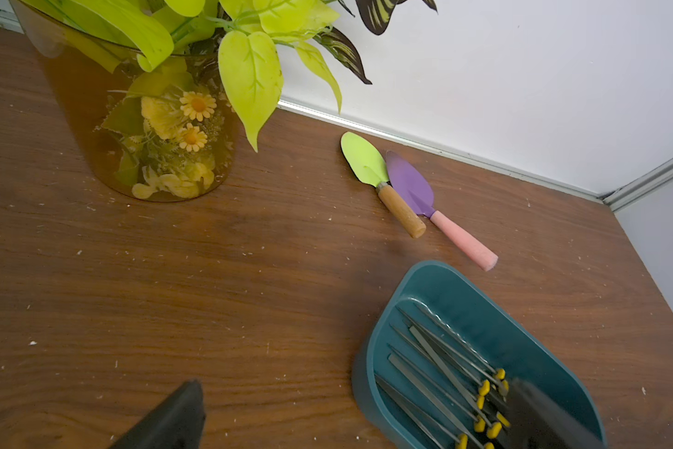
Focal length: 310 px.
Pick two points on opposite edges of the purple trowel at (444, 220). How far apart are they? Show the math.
Actual span ≈ 20.4 cm
Edges: (385, 158), (489, 269)
Span in pixels = √((489 − 385)² + (269 − 158)²) = 152 px
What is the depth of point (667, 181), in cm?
65.5
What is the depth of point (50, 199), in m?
0.28
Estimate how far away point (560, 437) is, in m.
0.07
